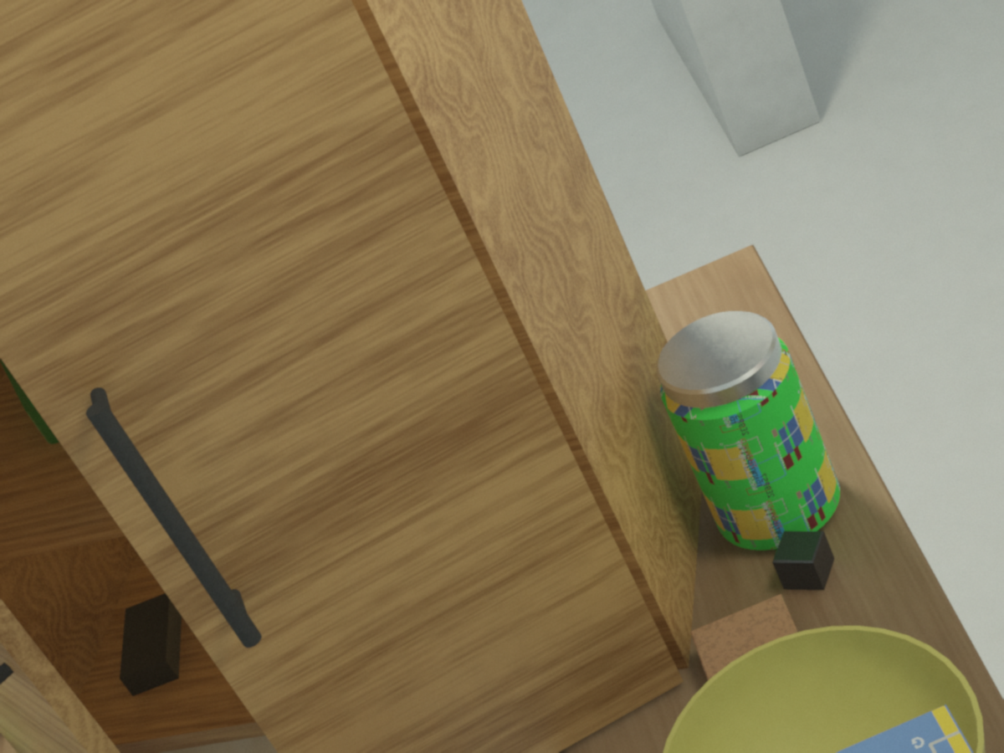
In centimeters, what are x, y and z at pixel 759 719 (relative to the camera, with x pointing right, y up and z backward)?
(14.8, -19.7, -105.0)

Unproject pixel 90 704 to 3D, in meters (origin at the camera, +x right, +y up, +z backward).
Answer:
(-0.294, -0.235, -1.308)

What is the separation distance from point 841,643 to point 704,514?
21.3cm

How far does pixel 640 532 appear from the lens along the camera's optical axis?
1.097 metres

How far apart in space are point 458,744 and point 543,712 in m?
0.055

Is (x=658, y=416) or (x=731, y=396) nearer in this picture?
(x=731, y=396)

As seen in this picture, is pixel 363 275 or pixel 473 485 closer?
pixel 363 275

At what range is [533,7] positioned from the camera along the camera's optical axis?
421.9cm

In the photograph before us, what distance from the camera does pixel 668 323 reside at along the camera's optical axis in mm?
1419

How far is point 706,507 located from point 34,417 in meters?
0.451

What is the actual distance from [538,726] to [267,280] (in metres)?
0.353

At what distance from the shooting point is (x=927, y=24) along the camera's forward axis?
11.440ft

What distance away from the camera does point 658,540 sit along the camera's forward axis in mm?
1129

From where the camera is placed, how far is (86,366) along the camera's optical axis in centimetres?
89.5

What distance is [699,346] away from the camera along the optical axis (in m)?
1.140

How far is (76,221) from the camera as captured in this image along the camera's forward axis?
85.8 cm

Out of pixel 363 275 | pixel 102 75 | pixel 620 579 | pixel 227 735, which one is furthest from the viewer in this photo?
pixel 227 735
